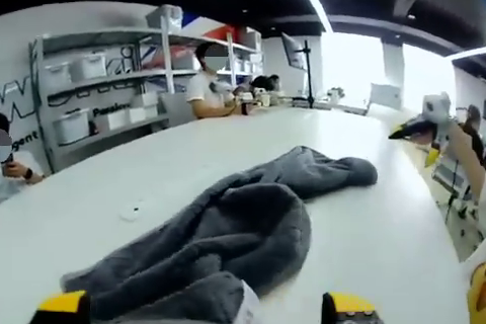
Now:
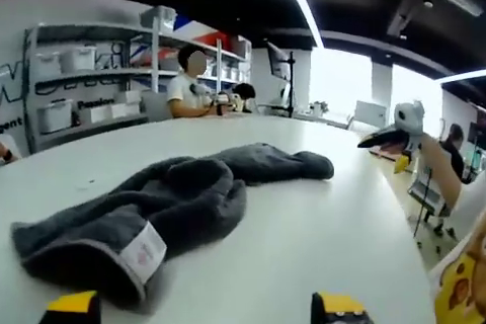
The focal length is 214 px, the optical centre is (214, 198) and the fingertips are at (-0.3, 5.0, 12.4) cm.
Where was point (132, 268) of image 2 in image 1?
out of view
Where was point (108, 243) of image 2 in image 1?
[218, 322]
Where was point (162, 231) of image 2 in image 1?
[248, 279]
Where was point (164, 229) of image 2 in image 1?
[250, 277]
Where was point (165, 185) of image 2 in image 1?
[225, 214]
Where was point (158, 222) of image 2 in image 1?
[242, 271]
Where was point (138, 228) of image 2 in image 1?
[237, 293]
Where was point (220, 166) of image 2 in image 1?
[286, 193]
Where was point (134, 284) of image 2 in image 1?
out of view
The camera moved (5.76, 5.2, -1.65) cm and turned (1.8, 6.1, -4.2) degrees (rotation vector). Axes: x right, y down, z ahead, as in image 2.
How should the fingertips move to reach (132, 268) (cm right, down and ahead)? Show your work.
Same point in image 1: out of view, so can't triangulate
Estimated depth ~ 14.0 cm
Right of the camera ~ -5.9 cm
Down from the camera ~ 5.0 cm
Offset = (right, down, depth) - fingertips = (-5.9, 5.0, 14.0) - (-0.3, 5.0, 12.4) = (-5.6, 0.0, 1.6) cm
Would closing now pinch that exact spot? no
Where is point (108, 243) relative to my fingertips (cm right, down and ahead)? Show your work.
Same point in image 1: (218, 322)
Lens distortion: too large to triangulate
Estimated depth ~ 14.0 cm
Right of the camera ~ -7.7 cm
Down from the camera ~ 3.3 cm
Offset = (right, down, depth) - fingertips = (-7.7, 3.3, 14.0) - (-0.3, 5.0, 12.4) = (-7.4, -1.7, 1.6) cm
Would closing now pinch that exact spot? no
